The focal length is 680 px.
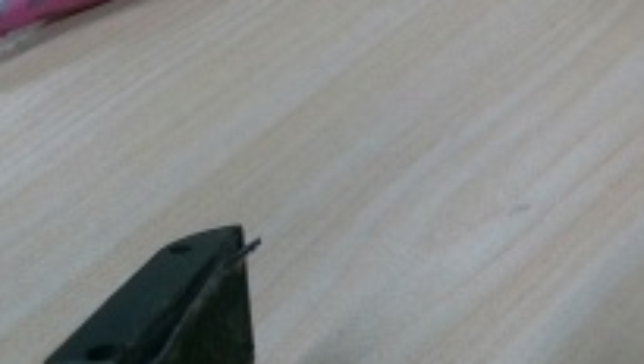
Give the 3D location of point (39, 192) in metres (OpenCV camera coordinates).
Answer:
(-0.056, 0.003, 0.148)

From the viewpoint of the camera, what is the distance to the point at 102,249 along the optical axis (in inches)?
5.43

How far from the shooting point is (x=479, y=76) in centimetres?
14.9

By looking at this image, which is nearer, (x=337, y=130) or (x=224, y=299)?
(x=224, y=299)

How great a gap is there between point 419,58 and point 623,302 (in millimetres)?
71

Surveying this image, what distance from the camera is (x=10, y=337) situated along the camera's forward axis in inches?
5.14

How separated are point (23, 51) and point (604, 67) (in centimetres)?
13.3

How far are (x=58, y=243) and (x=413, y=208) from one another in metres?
0.069

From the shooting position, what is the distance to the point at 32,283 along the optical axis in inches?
5.35

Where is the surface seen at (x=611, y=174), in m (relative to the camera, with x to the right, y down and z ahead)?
(0.058, -0.002, 0.130)

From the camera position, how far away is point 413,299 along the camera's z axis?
12.2cm

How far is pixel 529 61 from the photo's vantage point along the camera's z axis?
0.490ft

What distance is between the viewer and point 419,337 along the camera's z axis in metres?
0.118

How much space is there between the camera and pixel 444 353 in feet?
0.381

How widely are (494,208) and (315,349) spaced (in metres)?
0.044

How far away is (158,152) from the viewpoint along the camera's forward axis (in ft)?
0.490

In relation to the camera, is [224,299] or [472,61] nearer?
[224,299]

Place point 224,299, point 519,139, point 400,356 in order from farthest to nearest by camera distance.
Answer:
point 519,139 → point 400,356 → point 224,299

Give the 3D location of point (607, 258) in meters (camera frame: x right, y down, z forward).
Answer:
(0.054, 0.014, 0.121)

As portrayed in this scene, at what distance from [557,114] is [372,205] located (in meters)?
0.045

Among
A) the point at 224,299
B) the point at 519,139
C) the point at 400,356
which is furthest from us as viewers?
the point at 519,139

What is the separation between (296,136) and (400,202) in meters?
0.027
